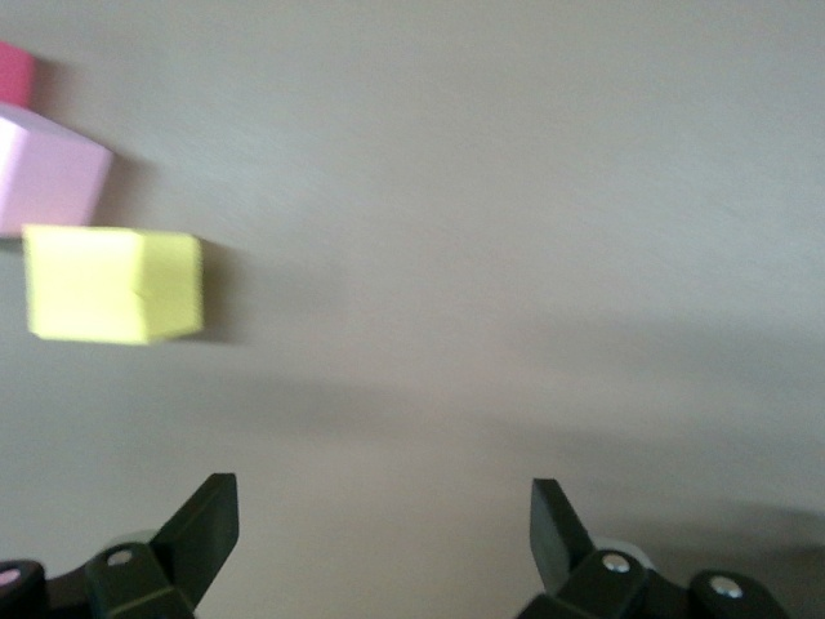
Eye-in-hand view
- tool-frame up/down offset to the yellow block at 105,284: up: 7.0 centimetres
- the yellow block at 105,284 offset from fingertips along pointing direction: 10.1 centimetres
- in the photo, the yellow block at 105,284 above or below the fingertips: above
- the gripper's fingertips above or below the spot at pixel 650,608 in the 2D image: above
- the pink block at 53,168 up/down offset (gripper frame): up: 13.4 centimetres
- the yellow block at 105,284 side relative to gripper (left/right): left
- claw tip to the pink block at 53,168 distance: 26.8 centimetres
